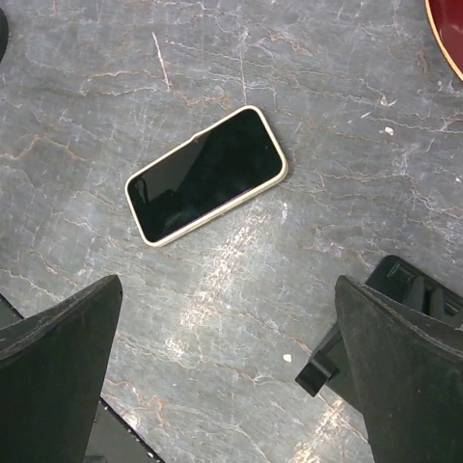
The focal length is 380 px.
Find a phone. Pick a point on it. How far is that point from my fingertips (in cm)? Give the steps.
Where the fingertips would meet: pixel (227, 285), depth: about 14.9 cm
Phone: pixel (232, 159), depth: about 33.2 cm
Forward = object depth - fingertip depth = 33.2 - 14.9 = 18.3 cm
Right of the fingertips: about 0.2 cm
Down from the fingertips: about -8.5 cm
Distance = sqrt(forward^2 + right^2 + down^2) = sqrt(18.3^2 + 0.2^2 + (-8.5)^2) = 20.2 cm
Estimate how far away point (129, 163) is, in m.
0.382
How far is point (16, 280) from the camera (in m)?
0.419
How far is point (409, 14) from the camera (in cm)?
30.4
